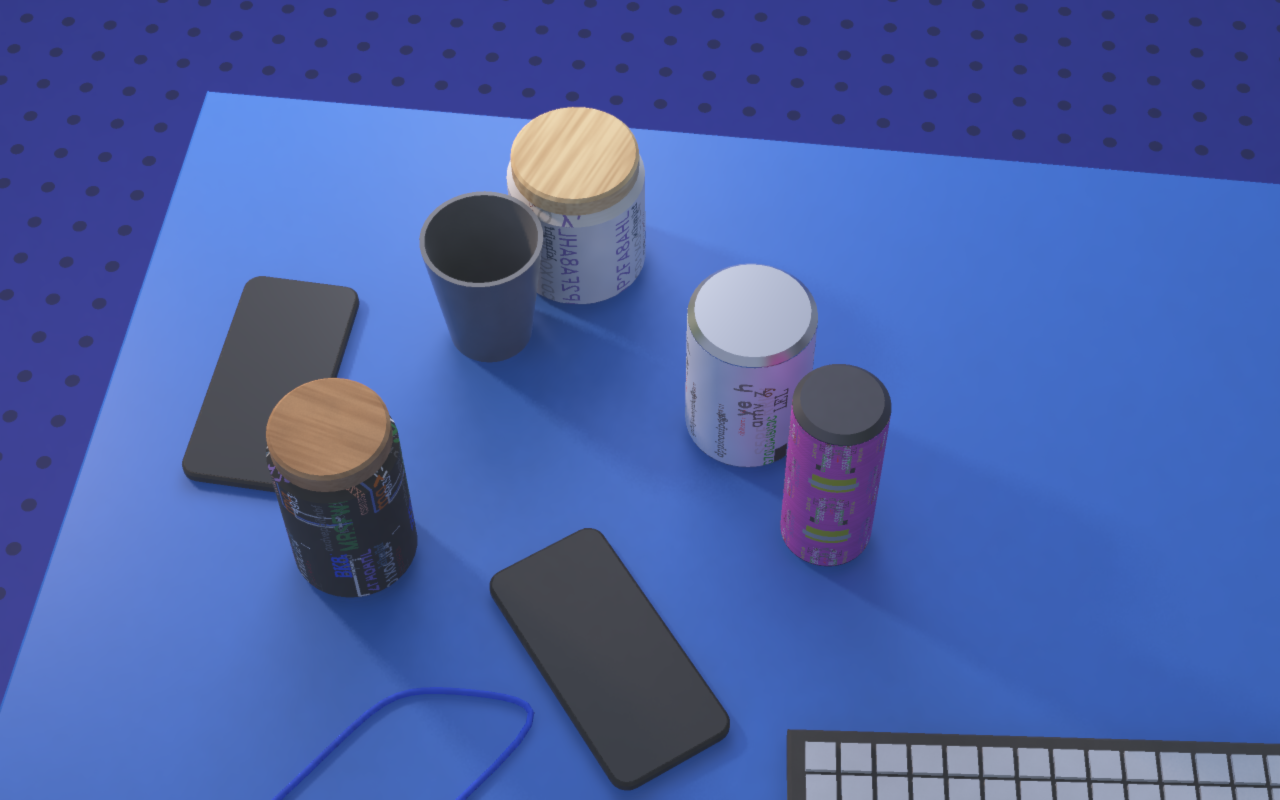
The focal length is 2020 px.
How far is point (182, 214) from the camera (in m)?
1.327
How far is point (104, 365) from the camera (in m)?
2.094
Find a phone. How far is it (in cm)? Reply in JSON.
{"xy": [263, 369], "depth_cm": 124.4}
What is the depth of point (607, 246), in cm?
123.5
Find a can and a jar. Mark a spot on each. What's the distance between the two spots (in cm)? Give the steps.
Can: at (834, 463), depth ≈ 107.8 cm
Jar: at (341, 487), depth ≈ 106.6 cm
Difference across the image ≈ 26.2 cm
Depth difference = 107.8 − 106.6 = 1.2 cm
Distance = √(difference across the image² + depth difference²) = √(26.2² + 1.2²) = 26.2 cm
